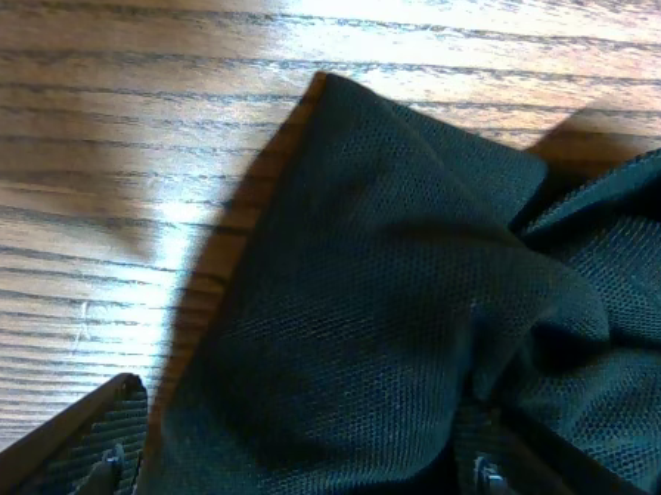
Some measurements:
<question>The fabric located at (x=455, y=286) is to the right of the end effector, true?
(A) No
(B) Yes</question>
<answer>(B) Yes</answer>
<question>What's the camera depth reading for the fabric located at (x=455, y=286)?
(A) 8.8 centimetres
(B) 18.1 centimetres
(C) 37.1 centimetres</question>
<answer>(A) 8.8 centimetres</answer>
